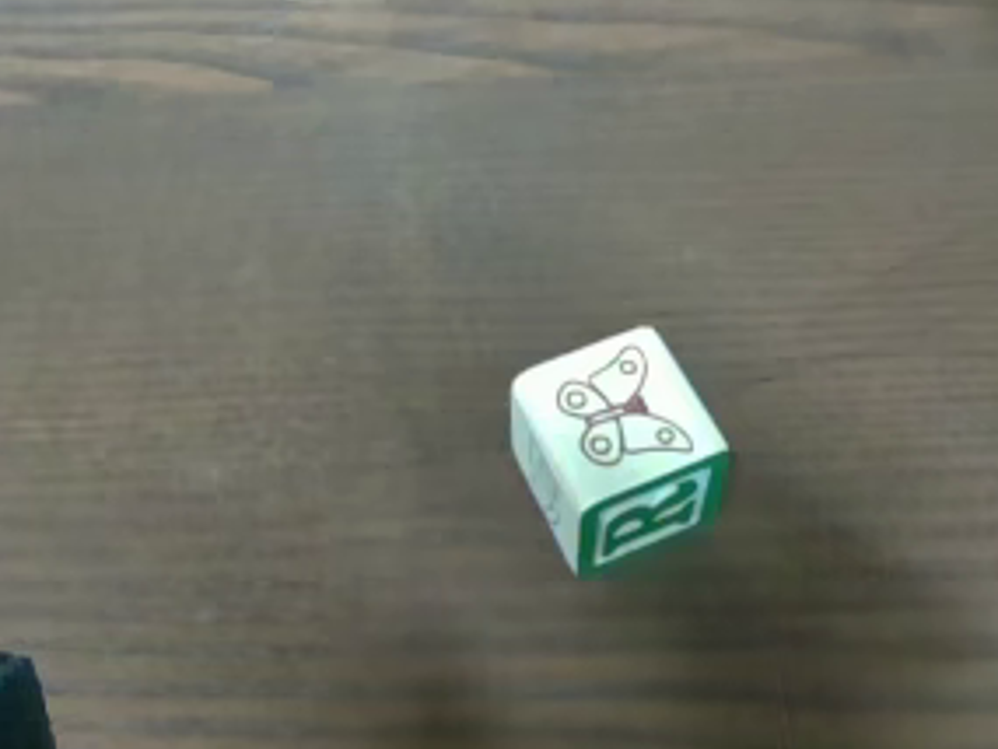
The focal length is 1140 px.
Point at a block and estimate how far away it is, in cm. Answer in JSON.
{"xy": [618, 442], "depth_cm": 19.9}
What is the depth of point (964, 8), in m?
0.319
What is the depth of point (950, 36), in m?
0.311
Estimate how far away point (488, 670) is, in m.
0.206
